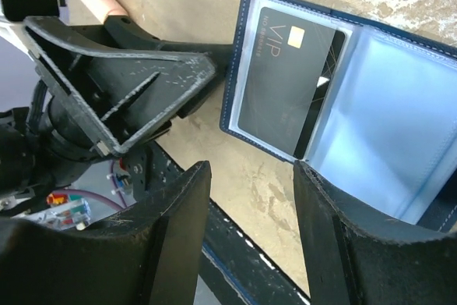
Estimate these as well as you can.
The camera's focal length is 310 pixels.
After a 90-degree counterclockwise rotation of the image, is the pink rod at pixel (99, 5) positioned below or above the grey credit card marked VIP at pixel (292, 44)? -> below
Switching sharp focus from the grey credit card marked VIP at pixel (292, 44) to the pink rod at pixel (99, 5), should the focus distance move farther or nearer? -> farther
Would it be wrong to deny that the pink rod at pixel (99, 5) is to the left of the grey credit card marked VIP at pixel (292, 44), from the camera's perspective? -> yes
